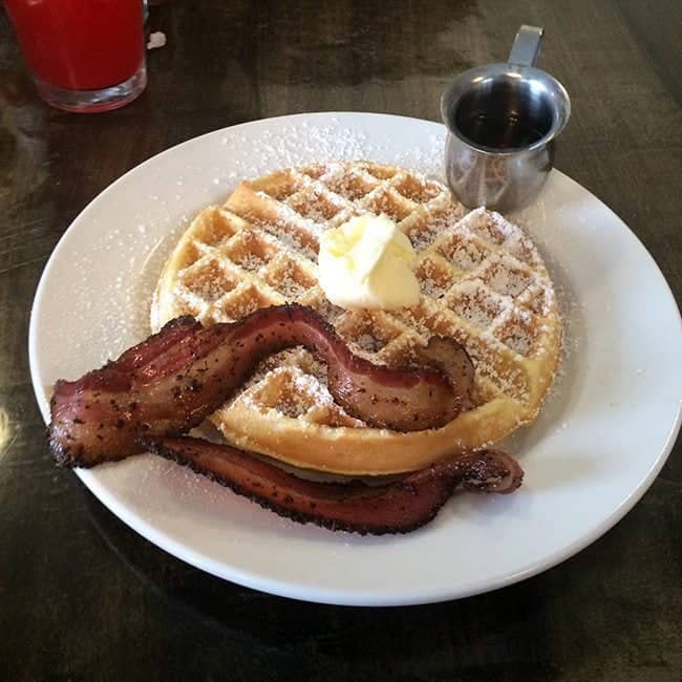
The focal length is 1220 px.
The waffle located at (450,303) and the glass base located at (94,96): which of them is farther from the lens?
glass base
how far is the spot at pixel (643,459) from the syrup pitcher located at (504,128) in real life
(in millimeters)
197
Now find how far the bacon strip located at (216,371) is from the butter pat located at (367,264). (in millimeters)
81
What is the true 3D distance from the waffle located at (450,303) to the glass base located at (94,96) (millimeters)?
280
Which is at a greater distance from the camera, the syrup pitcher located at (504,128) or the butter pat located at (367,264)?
syrup pitcher
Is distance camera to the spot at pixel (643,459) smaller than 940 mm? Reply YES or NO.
YES
